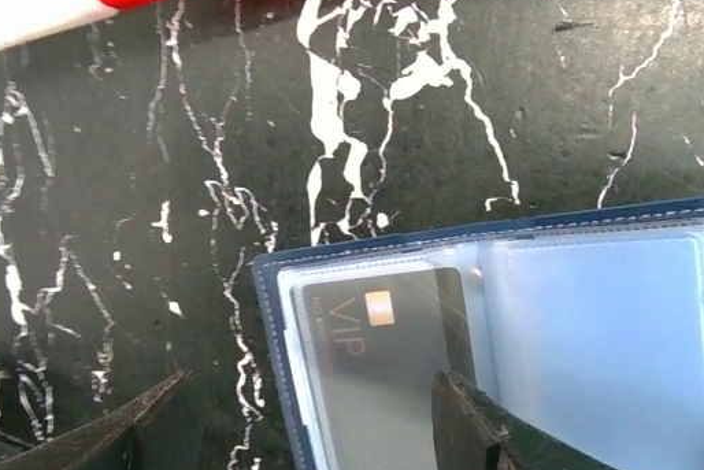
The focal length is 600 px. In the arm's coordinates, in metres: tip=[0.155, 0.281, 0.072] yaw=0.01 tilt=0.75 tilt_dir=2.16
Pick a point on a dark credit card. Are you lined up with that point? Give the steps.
Dark credit card: pixel (385, 321)
Where the gripper would land, going straight down: (386, 333)
Gap right in the image: about -0.001 m
Gap up in the image: about 0.004 m
Image right, in the arm's axes = (cos(yaw), sin(yaw)) = (cos(0.01), sin(0.01)) = (1.000, 0.010)
Image up, in the arm's axes = (-sin(yaw), cos(yaw)) = (-0.010, 1.000)
Move = gap right * image right + gap up * image up = -0.001 * (1.000, 0.010) + 0.004 * (-0.010, 1.000) = (-0.001, 0.004) m
New position = tip + move = (0.155, 0.281) + (-0.001, 0.004) = (0.154, 0.285) m
Length of the move = sqrt((-0.001)^2 + 0.004^2) = 0.004 m
Lined up (within 0.02 m)? 0.004 < 0.02, so yes
